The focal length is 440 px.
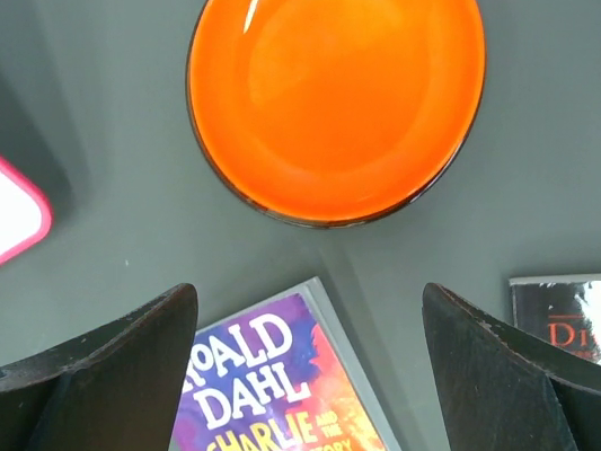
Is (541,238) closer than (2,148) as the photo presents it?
Yes

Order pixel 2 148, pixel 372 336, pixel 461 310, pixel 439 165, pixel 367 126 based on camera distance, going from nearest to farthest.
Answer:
pixel 461 310 < pixel 439 165 < pixel 367 126 < pixel 372 336 < pixel 2 148

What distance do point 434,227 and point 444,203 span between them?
0.045 ft

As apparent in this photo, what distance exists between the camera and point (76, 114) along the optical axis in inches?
11.67

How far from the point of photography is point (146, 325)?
10.5cm

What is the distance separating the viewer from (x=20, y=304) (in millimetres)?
321

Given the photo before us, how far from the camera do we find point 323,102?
9.22 inches

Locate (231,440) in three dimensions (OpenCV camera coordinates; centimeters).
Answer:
(-4.1, 12.8, 26.3)

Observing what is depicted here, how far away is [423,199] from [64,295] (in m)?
0.248

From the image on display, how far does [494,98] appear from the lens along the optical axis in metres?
0.222

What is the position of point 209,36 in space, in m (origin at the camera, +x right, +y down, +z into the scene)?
(-0.048, -0.099, 0.236)

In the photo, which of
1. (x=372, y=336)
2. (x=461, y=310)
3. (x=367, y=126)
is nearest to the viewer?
(x=461, y=310)

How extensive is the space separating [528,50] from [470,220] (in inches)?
3.53

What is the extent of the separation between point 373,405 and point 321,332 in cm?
5.5

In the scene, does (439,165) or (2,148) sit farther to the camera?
(2,148)

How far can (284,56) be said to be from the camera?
23.8 centimetres

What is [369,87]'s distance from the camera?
0.227 meters

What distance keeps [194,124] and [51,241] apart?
0.149 metres

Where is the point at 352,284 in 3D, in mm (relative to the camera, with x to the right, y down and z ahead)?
(30, 34, 250)

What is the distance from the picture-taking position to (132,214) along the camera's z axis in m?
0.289

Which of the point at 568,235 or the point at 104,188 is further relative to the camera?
the point at 104,188

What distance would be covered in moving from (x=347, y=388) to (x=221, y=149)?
143mm

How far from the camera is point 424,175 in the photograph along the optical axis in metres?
0.209
